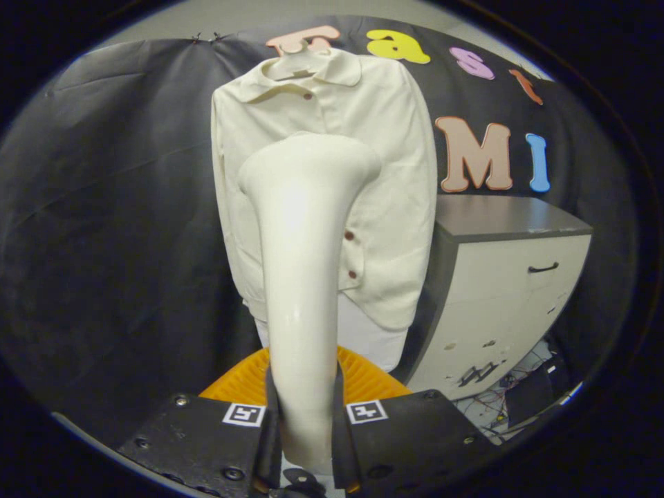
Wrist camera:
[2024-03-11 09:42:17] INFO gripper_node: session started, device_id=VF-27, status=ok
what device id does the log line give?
VF-27
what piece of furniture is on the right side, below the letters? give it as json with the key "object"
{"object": "cabinet"}
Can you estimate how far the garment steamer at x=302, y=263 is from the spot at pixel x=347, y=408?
2.8 in.
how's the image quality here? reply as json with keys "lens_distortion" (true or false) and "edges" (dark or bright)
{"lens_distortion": true, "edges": "dark"}
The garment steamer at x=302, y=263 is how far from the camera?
3.8 in.
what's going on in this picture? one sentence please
a gripper is holding a smooth cream-white object with a flared top in front of a light-colored button-up garment on a hanger, with a dark backdrop, colorful letters and a cabinet behind it.
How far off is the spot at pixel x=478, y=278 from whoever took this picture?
13.9 in.
